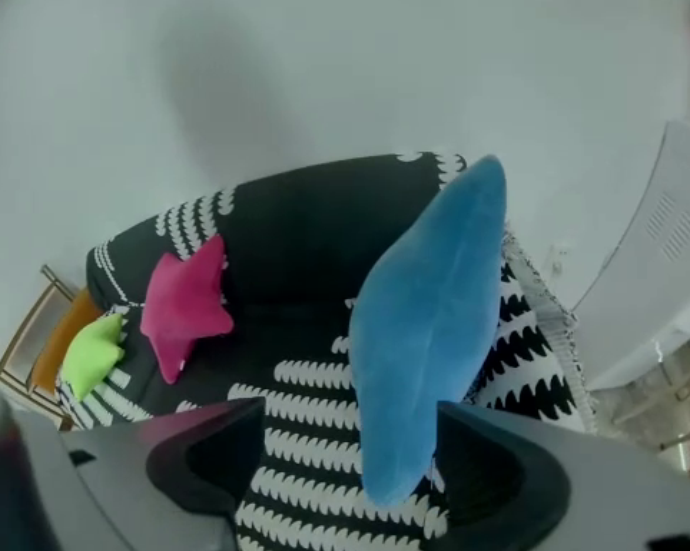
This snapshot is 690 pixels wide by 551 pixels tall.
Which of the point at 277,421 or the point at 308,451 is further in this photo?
the point at 277,421

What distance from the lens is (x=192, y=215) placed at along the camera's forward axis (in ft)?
1.562

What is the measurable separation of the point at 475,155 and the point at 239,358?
639 mm

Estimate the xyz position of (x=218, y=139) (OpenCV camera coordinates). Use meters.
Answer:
(-0.272, -0.299, 0.397)

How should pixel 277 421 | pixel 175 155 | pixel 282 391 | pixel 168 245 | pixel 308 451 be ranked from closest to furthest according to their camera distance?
pixel 308 451, pixel 277 421, pixel 282 391, pixel 175 155, pixel 168 245

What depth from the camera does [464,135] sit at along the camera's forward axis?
336 millimetres

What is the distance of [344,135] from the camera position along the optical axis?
1.235ft

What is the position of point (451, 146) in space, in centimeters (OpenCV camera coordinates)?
(19.6, -24.5, 35.5)

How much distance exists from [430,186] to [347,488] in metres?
0.508

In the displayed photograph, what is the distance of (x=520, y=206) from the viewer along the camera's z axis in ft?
1.282

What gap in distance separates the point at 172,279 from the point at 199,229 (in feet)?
0.458

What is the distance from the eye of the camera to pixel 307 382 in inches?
14.47

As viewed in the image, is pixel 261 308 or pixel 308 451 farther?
pixel 261 308

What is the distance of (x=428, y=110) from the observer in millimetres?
322

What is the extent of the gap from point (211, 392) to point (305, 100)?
602mm

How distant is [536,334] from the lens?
0.195 m

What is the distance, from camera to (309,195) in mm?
416
